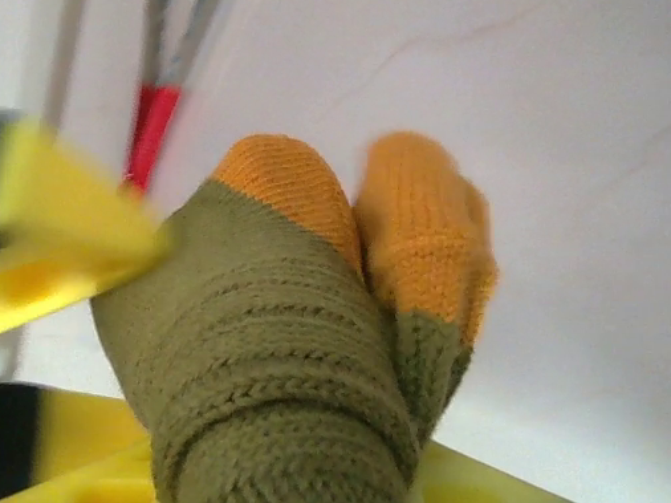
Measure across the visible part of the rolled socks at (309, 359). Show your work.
Physical span ≈ 6.2 cm
Opposite edges: (109, 359), (470, 359)
Apparent span = 470 - 109 = 361 px
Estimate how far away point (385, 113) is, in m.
0.341
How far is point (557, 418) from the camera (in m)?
0.271
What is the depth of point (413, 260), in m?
0.071
